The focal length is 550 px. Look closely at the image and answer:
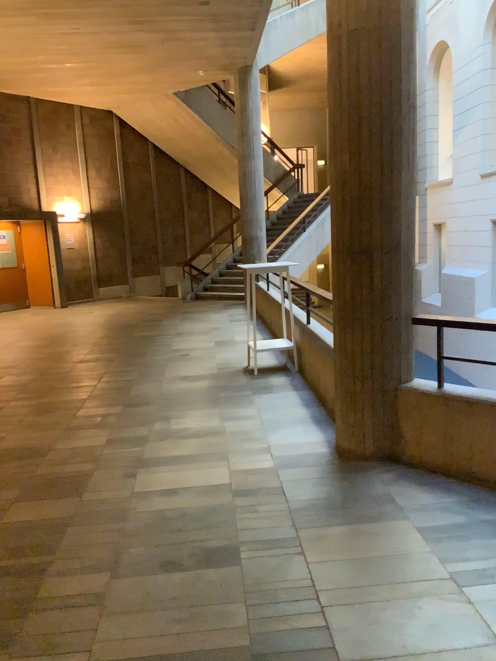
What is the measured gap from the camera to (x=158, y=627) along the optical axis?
2179 millimetres

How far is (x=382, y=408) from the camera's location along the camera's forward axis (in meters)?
3.57

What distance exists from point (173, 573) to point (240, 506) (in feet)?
2.22

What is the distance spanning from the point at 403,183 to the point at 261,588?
7.83ft

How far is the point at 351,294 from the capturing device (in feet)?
11.7

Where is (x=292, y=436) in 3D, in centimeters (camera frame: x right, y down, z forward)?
(33, 79, 413)

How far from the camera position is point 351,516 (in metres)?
2.94

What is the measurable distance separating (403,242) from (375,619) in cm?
216

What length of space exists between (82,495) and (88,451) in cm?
70

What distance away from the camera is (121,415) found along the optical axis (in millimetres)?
4724

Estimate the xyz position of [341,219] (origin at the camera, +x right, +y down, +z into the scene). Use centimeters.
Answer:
(59, -71, 350)

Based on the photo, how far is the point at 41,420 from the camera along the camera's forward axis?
470 cm

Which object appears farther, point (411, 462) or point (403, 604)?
point (411, 462)

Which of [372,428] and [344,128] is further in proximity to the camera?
[372,428]

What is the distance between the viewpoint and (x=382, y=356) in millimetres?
3500

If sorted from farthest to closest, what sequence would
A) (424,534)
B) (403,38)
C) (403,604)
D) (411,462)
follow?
(411,462) → (403,38) → (424,534) → (403,604)

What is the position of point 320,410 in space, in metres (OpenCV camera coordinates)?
(0.61, 0.67, 4.64)

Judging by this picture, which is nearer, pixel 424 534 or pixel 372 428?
pixel 424 534

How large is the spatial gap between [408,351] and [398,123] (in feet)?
4.66

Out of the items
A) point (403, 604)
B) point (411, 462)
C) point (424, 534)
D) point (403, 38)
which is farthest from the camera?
point (411, 462)

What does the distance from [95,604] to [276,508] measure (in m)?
1.10

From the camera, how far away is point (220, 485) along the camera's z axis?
11.1 feet

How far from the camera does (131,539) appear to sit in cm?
280
